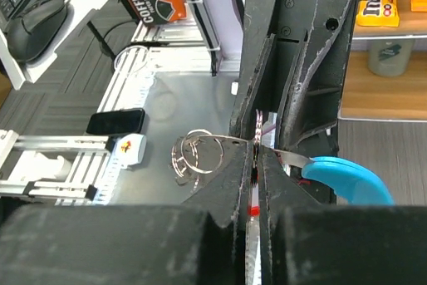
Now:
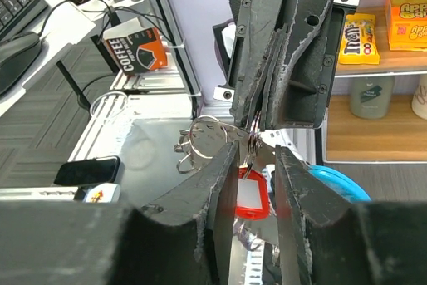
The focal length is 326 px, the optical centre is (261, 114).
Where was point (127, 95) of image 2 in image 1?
[148, 47]
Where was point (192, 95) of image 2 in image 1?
[211, 50]
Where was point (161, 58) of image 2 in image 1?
[180, 9]
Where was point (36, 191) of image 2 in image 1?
[71, 139]
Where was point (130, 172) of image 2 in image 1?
[154, 123]
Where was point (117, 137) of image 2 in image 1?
[141, 89]
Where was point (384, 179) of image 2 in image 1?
[396, 136]
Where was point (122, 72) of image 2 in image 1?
[142, 24]
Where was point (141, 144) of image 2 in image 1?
[164, 97]
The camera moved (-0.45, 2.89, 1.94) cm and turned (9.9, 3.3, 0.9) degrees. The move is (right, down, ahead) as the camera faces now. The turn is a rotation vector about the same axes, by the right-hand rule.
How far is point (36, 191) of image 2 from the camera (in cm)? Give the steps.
Match in image 1: (71, 139)
Lens distortion: small
Without the rotation = (71, 139) rotated by (-9.9, -3.3, -0.9) degrees = (39, 202)
Disparity in y = 202 − 191 = 11 px
Pixels from centre = 202 − 114 = 88 px
Depth = (focal length × move down − pixels from centre × move ahead) / disparity = (326 × 2.89 − 88 × 1.94) / 11 = (942.14 − 170.72) / 11 = 771.42 / 11 = 70.1 cm
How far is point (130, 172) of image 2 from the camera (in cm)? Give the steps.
Match in image 1: (154, 123)
Lens distortion: small
Without the rotation = (154, 123) rotated by (-9.9, -3.3, -0.9) degrees = (131, 183)
Disparity in y = 183 − 172 = 11 px
Pixels from centre = 183 − 114 = 69 px
Depth = (focal length × move down − pixels from centre × move ahead) / disparity = (326 × 2.89 − 69 × 1.94) / 11 = (942.14 − 133.86) / 11 = 808.28 / 11 = 73.5 cm
